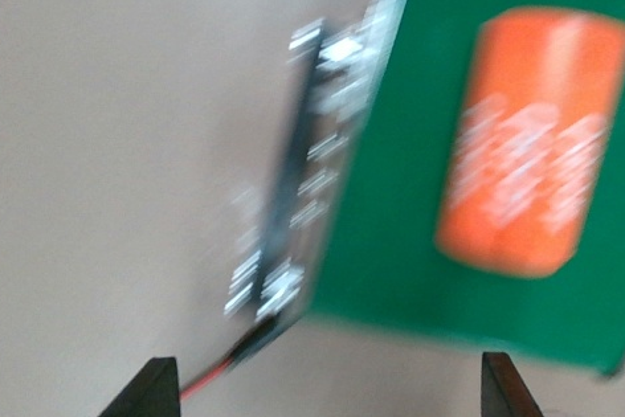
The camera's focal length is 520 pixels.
Question: On the wrist camera, does the arm need to shift up or down to be pointed dead at the orange cylinder?
Answer: up

Question: Where does the orange cylinder sit, left or right, with respect to the gripper?
Answer: right

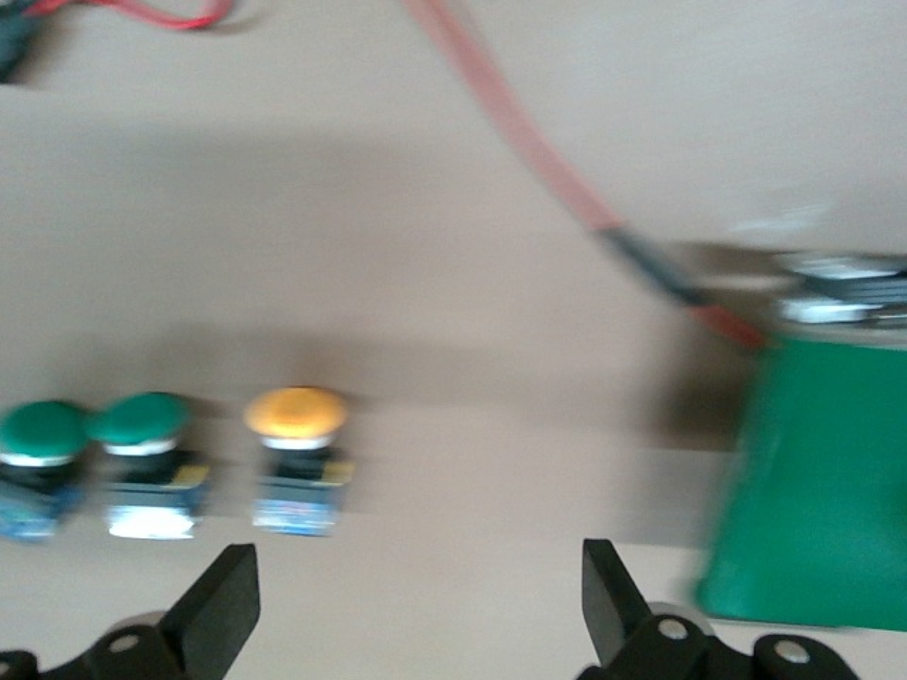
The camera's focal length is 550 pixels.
Question: On the wrist camera, does the arm need to shift up or down to be pointed dead at the yellow-capped button located at (294, 411)?
Answer: up

Question: Where does the yellow-capped button located at (294, 411) sit, left or right, with respect to the gripper?
Answer: left

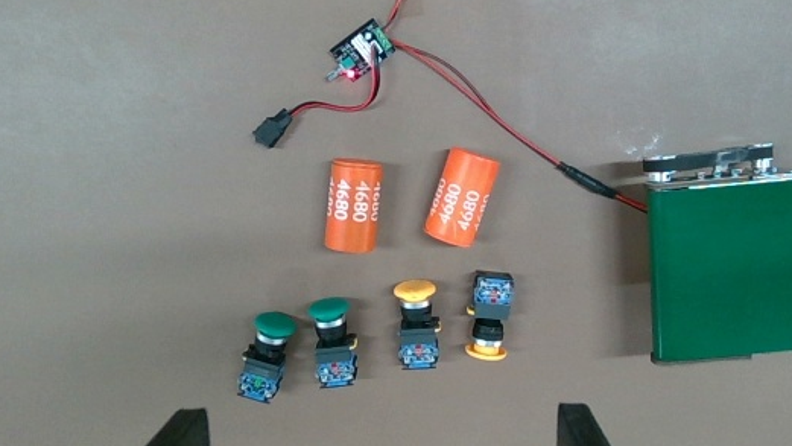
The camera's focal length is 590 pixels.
Question: On the wrist camera, does the arm need to shift up or down to be pointed dead at the orange cylinder located at (356, 178)?
Answer: up

Question: Where does the orange cylinder located at (356, 178) sit, left or right, with respect to the gripper?
Answer: left

